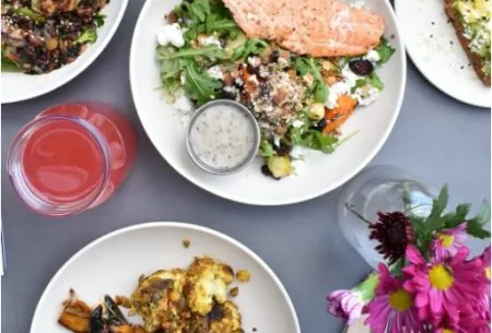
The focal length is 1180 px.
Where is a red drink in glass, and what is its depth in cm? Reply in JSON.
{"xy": [71, 157], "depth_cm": 105.1}
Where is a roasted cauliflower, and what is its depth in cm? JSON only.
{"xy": [160, 299], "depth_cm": 110.3}
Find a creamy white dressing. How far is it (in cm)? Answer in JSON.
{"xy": [222, 137], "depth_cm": 109.3}
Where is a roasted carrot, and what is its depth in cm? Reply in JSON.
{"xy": [339, 114], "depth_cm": 111.8}
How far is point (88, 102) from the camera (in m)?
1.14
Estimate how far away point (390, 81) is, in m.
1.11
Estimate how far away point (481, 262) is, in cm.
88.8
